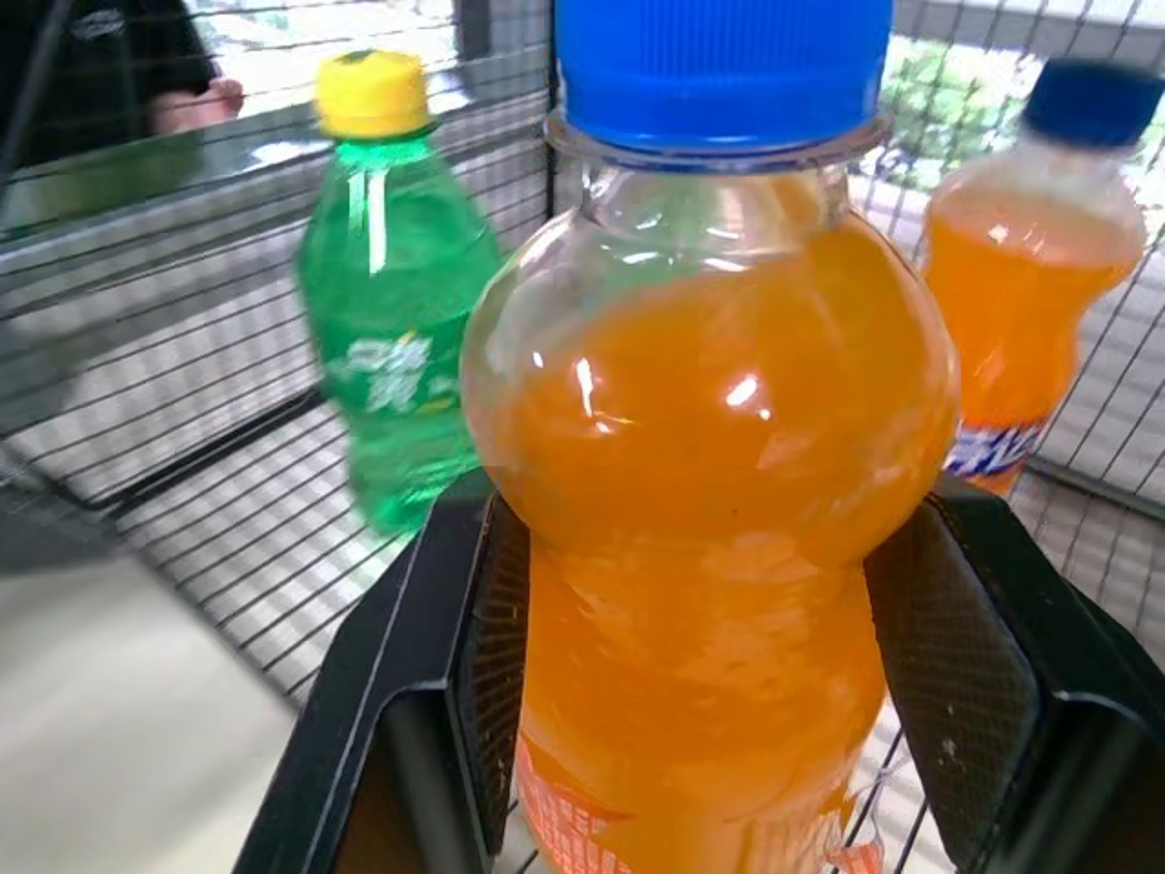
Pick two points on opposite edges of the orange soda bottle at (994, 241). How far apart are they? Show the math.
Actual size ≈ 5.2 cm
Edge pixels: (930, 207), (1096, 297)
Size in pixels = √((1096 − 930)² + (297 − 207)²) = 189 px
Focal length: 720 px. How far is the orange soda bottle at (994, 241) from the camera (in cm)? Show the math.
Depth = focal length × actual size / size in pixels = 720 × 5.2 / 189 = 19.8 cm
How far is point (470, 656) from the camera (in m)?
0.06
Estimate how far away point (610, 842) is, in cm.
10.7
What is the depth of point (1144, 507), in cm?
29.5
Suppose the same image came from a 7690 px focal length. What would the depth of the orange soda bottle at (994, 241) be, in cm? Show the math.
Depth = focal length × actual size / size in pixels = 7690 × 5.2 / 189 = 211.6 cm
